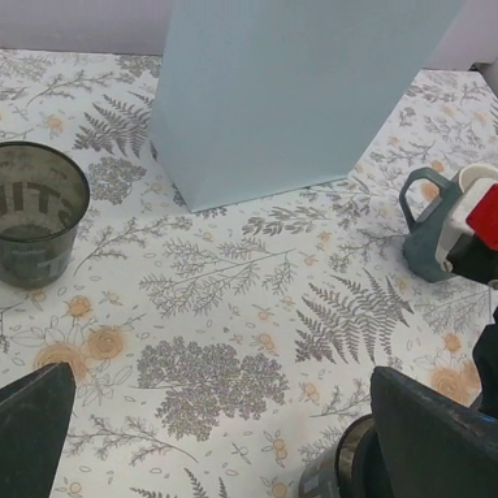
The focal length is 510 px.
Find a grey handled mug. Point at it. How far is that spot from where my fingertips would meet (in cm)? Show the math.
Where the fingertips would meet: pixel (220, 378), depth: about 14.9 cm
Grey handled mug: pixel (424, 228), depth: about 52.3 cm
Forward = object depth - fingertip depth = 52.3 - 14.9 = 37.4 cm
Right of the fingertips: about 20.7 cm
Down from the fingertips: about -10.9 cm
Straight-line distance = sqrt(forward^2 + right^2 + down^2) = sqrt(37.4^2 + 20.7^2 + (-10.9)^2) = 44.1 cm
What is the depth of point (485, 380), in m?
0.24
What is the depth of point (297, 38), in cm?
36.9
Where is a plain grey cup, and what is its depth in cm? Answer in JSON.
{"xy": [22, 194], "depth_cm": 40.7}
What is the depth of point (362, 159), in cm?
62.7
